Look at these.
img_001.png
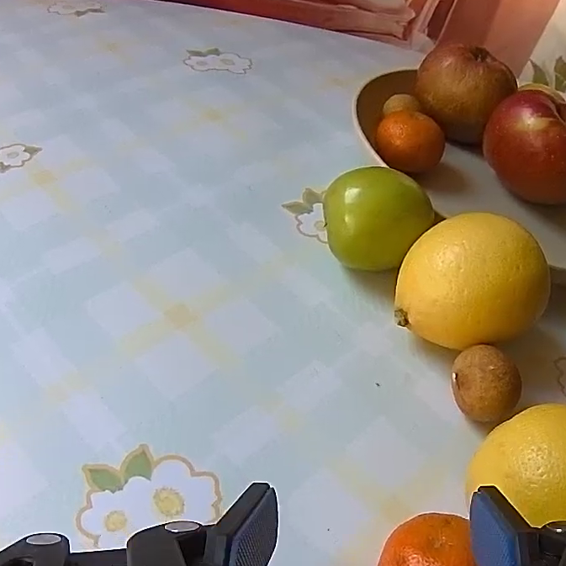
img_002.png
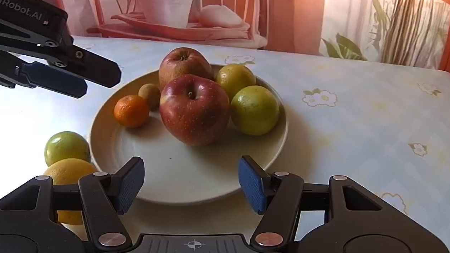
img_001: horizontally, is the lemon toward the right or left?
right

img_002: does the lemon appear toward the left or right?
left

